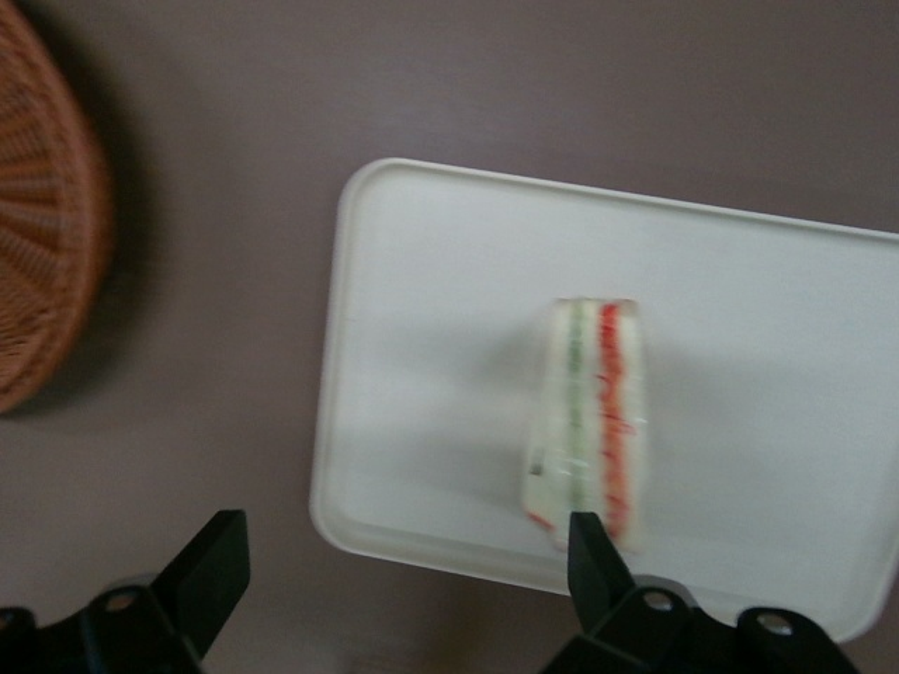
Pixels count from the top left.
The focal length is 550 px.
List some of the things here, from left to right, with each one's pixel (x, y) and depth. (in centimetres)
1. brown wicker basket: [55, 198], 34.5 cm
2. white plastic tray: [771, 343], 32.6 cm

